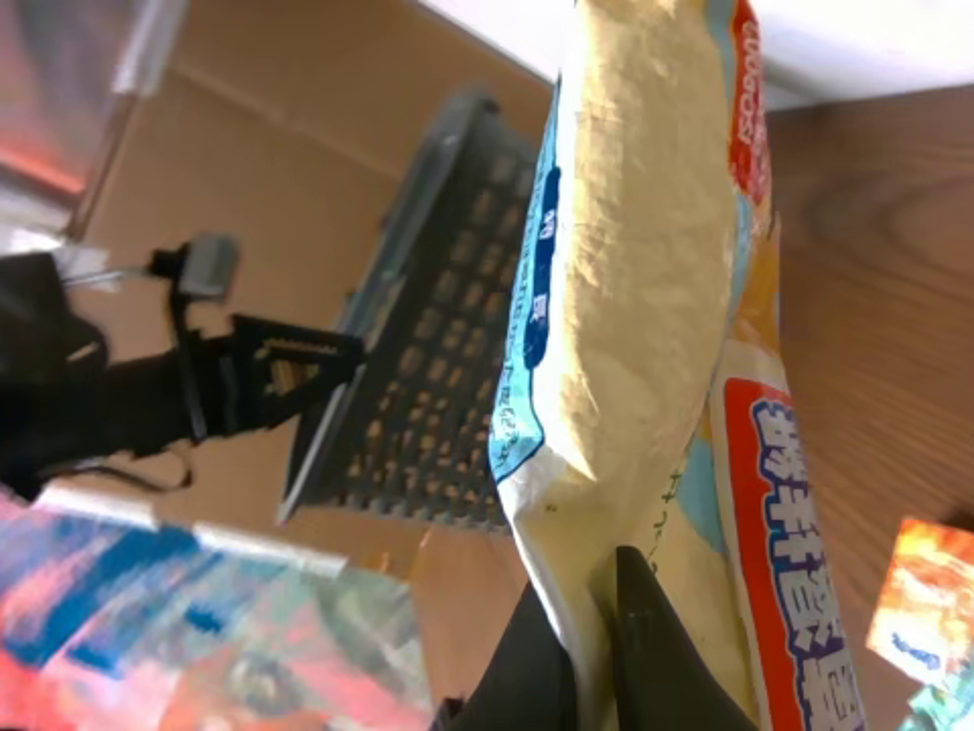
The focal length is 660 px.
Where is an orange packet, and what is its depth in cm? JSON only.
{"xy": [948, 561], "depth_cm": 32.0}
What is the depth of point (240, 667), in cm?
105.5
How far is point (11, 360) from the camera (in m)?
0.356
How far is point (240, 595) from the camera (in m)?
1.031
